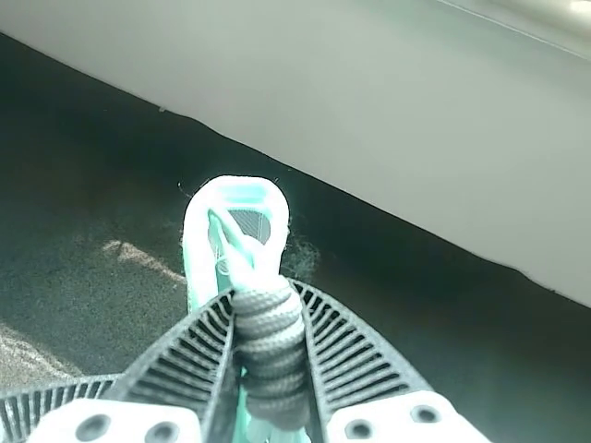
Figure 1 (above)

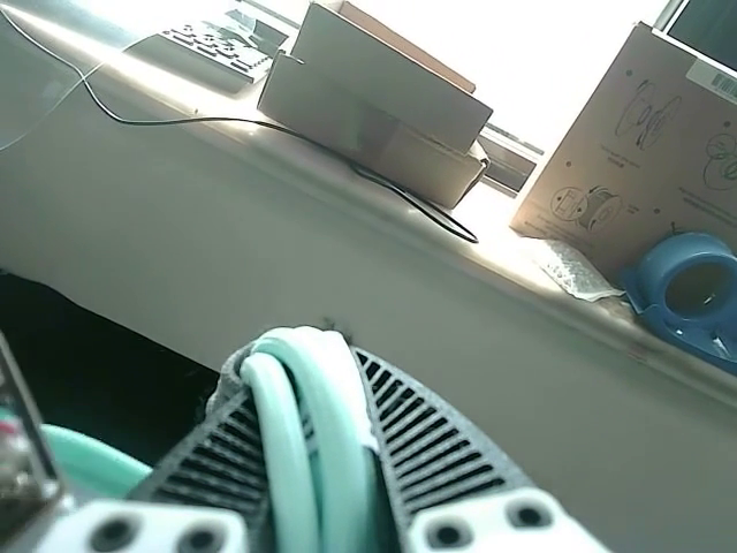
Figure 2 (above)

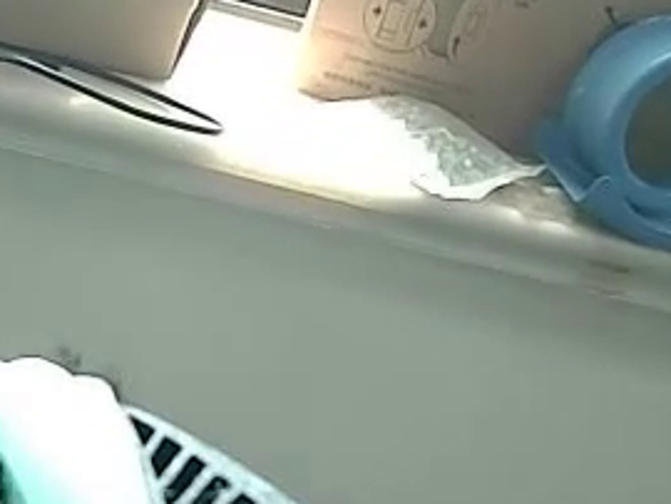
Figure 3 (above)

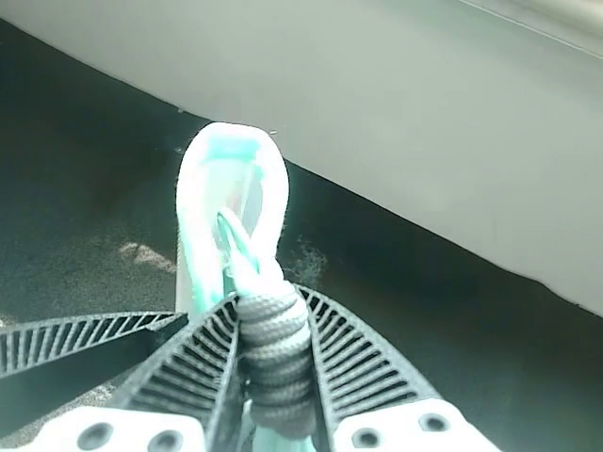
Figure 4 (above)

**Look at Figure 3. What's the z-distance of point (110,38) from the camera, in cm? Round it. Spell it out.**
Forty-six centimetres

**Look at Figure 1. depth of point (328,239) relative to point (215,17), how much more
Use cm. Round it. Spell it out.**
Eight centimetres

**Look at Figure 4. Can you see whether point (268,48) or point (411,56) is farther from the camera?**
Point (268,48)

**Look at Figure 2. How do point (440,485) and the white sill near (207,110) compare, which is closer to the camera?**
Point (440,485)

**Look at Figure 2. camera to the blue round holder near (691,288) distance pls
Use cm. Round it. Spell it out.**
Forty-seven centimetres

